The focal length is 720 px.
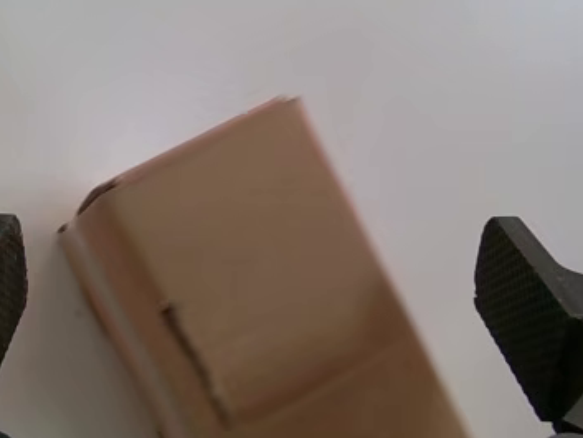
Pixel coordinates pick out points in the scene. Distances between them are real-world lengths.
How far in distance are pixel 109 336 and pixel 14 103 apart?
0.454ft

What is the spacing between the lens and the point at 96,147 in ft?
1.274

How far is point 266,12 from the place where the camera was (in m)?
0.423

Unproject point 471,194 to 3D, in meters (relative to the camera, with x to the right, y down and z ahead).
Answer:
(0.114, -0.016, 0.481)

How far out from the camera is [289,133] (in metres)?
0.166

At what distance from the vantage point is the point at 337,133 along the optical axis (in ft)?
1.455

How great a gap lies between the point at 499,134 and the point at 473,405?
0.178 metres

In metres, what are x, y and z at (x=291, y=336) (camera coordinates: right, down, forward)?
(-0.001, 0.027, 0.167)

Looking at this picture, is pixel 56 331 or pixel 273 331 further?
pixel 56 331

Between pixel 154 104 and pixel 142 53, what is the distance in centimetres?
2.9

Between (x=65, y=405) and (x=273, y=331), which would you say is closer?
(x=273, y=331)

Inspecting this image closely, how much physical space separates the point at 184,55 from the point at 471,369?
273 millimetres

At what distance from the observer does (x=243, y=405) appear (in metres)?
0.164

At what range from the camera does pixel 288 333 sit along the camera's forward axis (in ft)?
0.547

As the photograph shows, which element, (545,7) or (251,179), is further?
(545,7)

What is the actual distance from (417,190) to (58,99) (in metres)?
0.227

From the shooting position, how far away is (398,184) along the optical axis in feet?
1.511

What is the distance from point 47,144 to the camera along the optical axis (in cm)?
37.7

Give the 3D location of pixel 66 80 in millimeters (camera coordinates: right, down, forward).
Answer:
(-123, -76, 380)

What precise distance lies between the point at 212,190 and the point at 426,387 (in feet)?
0.232

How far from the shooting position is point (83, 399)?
1.282ft
